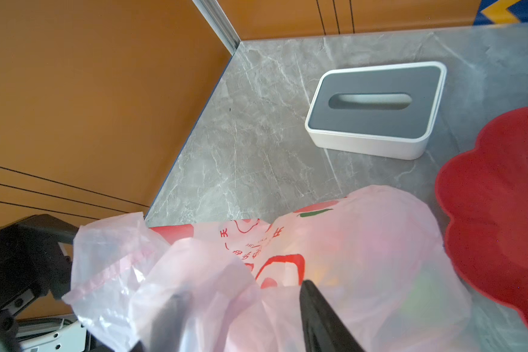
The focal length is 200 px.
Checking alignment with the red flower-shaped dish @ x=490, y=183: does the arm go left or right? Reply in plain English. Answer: From what I can see, right.
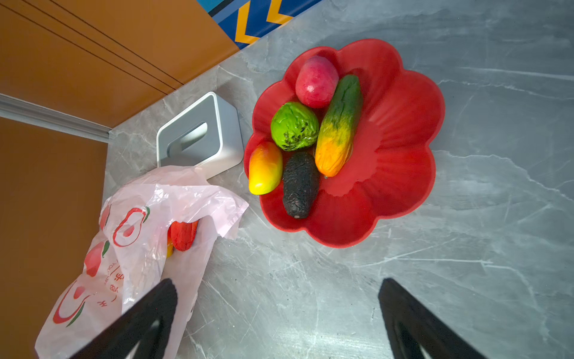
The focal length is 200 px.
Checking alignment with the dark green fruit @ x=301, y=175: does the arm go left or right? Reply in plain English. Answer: From what I can see, right.
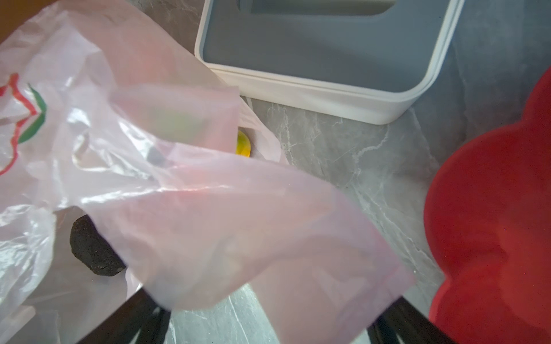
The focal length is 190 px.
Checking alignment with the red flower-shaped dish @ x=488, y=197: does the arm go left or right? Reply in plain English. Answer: From what I can see, right.
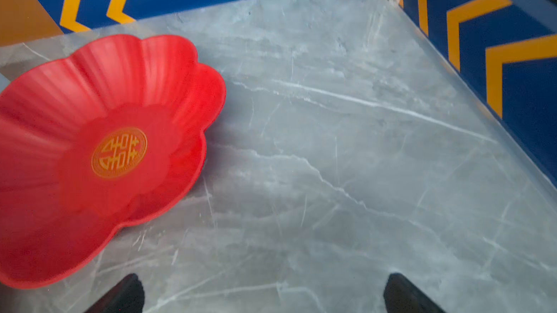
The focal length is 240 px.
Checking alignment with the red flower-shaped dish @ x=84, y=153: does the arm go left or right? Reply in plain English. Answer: From what I can see, left.
